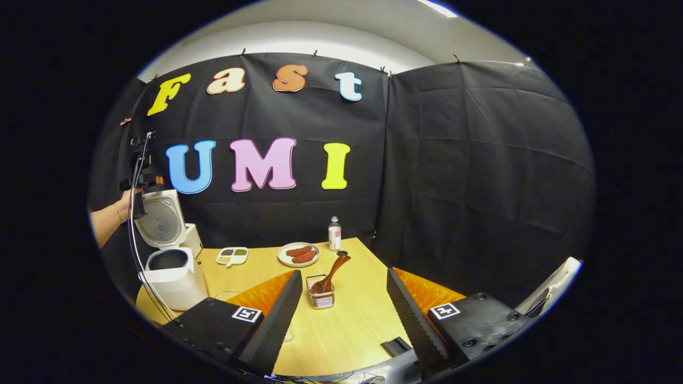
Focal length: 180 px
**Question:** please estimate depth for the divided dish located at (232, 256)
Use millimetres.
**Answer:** 642 mm

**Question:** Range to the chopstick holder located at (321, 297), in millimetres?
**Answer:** 414 mm

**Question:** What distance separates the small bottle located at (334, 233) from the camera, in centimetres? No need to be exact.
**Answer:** 77 cm

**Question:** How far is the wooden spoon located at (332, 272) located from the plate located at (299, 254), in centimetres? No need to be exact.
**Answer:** 32 cm

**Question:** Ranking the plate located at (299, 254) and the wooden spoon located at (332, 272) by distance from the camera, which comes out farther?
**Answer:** The plate

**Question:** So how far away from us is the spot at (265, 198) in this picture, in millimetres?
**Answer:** 858 mm

